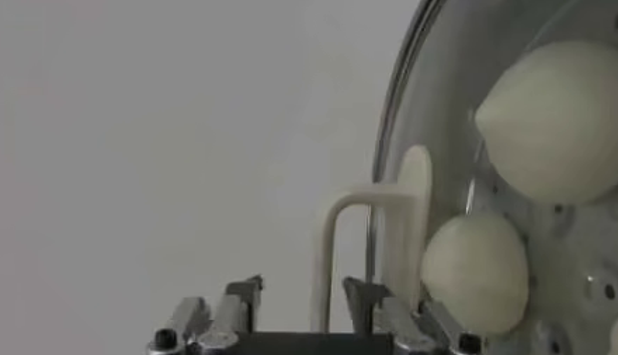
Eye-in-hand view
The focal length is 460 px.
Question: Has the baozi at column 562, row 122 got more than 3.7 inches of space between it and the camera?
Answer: yep

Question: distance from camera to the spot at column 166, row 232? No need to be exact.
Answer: Estimated at 21 inches.

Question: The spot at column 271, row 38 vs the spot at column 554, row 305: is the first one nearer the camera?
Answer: nope

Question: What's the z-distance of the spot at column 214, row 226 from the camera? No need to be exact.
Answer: It's about 21 inches away.

